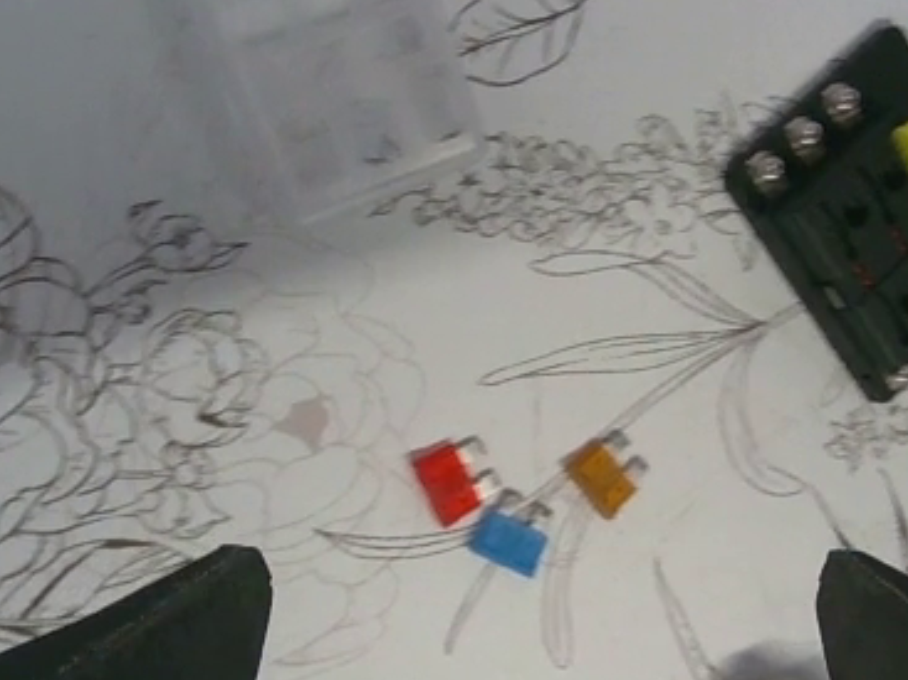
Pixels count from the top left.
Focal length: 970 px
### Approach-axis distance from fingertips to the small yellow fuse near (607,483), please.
~7.9 cm

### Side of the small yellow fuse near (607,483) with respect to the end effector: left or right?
Right

